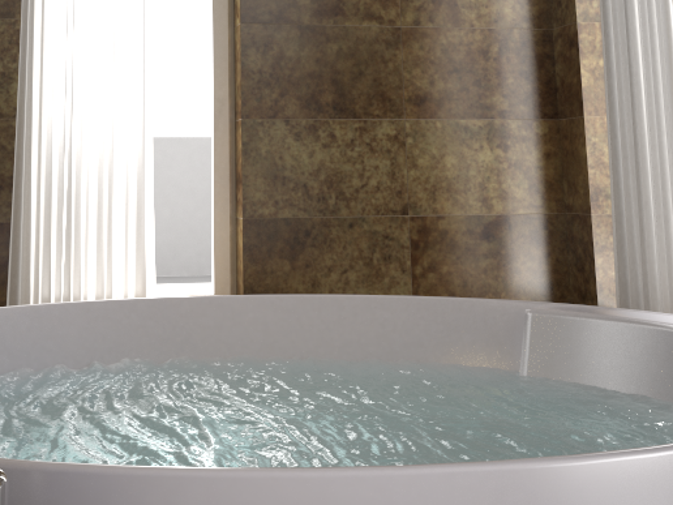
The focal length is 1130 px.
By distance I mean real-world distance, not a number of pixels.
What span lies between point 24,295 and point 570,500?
3.04 meters

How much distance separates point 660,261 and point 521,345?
1.39 meters

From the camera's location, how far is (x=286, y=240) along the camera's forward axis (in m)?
4.25

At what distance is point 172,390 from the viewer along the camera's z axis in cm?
228

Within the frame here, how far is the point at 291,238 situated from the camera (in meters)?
4.25

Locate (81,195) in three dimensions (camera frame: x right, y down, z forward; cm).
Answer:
(-89, -19, 399)

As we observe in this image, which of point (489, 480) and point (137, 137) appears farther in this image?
point (137, 137)

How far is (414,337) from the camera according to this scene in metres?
2.73

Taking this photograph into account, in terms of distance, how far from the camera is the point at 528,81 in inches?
177

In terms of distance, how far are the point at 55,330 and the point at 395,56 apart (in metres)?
2.13

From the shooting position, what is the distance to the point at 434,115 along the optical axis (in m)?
4.39

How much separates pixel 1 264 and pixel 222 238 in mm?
805

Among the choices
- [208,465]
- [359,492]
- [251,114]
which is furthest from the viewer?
[251,114]

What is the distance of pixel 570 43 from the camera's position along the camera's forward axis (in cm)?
438

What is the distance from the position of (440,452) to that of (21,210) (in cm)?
249

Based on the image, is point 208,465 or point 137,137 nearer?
point 208,465

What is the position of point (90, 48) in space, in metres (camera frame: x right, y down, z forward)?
(-0.88, -0.71, 3.98)

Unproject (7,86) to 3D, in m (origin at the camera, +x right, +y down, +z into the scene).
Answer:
(-1.17, -0.56, 3.93)

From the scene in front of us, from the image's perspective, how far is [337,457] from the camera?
174 cm

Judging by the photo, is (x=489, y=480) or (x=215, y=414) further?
(x=215, y=414)

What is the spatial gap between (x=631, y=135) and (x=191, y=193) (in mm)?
3349

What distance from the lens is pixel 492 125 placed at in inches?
175

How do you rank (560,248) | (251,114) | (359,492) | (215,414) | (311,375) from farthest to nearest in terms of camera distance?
(560,248) > (251,114) > (311,375) > (215,414) > (359,492)
